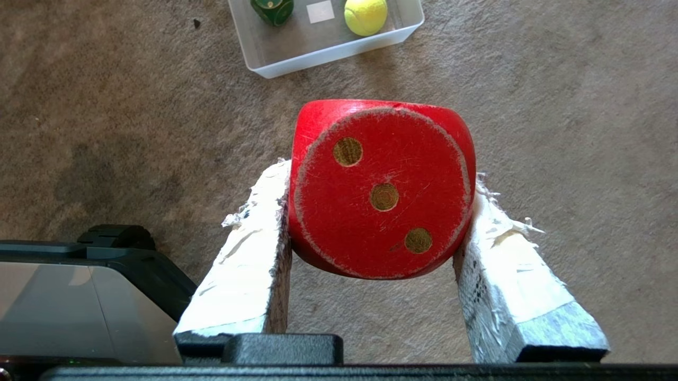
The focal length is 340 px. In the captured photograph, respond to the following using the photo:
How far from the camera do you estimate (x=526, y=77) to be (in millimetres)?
569

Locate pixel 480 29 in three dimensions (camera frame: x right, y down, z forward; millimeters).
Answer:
(239, -275, 565)

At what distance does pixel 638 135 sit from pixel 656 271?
0.245 meters

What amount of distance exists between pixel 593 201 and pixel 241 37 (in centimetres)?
65.1

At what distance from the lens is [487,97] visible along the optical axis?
0.569 m

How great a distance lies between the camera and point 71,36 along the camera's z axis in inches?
21.92

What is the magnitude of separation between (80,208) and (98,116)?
0.514 ft

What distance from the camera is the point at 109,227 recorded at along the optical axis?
48.8 cm

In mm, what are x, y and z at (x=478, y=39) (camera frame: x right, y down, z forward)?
(235, -259, 565)

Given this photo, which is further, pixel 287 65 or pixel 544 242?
pixel 544 242

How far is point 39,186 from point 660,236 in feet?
3.528

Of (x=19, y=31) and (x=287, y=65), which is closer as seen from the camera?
(x=287, y=65)

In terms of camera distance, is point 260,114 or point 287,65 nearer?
point 287,65

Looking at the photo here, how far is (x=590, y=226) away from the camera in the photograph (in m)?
0.589

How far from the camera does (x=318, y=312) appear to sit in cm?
57.7

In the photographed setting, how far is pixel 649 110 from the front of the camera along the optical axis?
1.907 ft

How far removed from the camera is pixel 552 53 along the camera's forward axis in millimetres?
568
